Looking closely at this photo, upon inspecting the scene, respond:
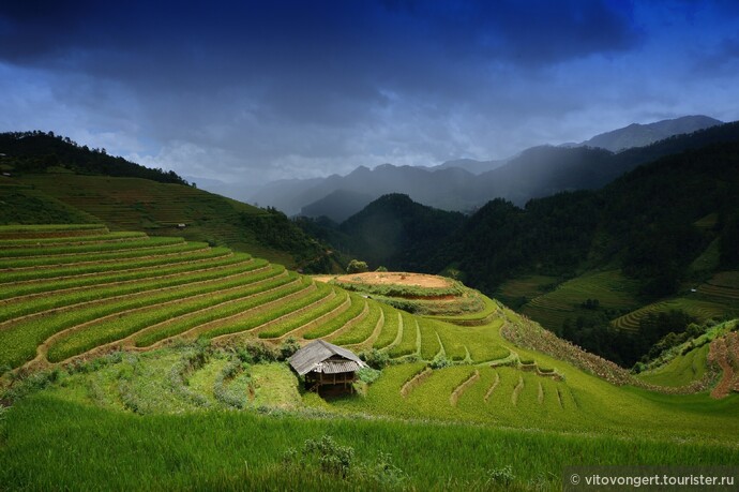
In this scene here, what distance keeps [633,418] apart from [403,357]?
1229 cm

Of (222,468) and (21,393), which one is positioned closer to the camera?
(222,468)

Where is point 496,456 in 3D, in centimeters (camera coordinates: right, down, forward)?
(207, 342, 665)

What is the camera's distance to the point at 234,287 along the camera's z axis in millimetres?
28750

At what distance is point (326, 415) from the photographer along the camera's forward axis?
11.5 meters

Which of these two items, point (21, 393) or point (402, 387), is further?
point (402, 387)

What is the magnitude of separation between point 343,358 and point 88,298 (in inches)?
548

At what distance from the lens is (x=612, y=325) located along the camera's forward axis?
233 feet

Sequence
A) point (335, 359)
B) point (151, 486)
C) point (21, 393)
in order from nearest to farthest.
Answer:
1. point (151, 486)
2. point (21, 393)
3. point (335, 359)

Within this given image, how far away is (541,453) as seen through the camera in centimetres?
693

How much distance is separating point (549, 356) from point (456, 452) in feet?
117

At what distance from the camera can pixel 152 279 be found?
26641 mm

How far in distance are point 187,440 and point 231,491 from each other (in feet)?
9.18

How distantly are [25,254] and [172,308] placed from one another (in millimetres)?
10217

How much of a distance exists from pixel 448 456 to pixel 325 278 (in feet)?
164

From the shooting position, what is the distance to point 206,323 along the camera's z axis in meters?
21.8

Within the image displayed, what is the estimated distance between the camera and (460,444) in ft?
23.9

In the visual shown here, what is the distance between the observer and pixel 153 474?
5.52 m

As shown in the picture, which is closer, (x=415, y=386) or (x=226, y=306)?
(x=415, y=386)

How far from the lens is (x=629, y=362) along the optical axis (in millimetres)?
61406

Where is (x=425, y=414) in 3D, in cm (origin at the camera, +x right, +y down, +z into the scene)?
(224, 671, 1630)

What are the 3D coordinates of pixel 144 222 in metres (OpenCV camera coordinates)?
(-41.70, -4.36, 75.50)

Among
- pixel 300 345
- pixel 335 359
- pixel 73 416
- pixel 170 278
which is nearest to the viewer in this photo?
pixel 73 416
